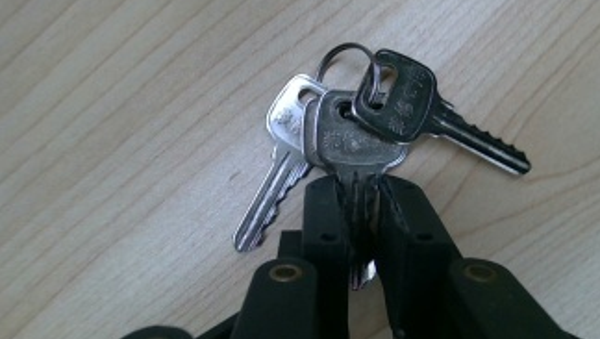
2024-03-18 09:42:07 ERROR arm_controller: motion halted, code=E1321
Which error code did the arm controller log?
E1321
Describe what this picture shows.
A black gripper is pinching a bunch of metal keys on a ring, over a pale wood-grain surface.
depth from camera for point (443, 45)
Approximately 11.3 cm.
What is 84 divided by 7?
12
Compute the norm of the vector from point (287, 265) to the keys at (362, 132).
Approximately 3.8 cm.
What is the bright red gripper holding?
The gripper is black, and it's holding a key.
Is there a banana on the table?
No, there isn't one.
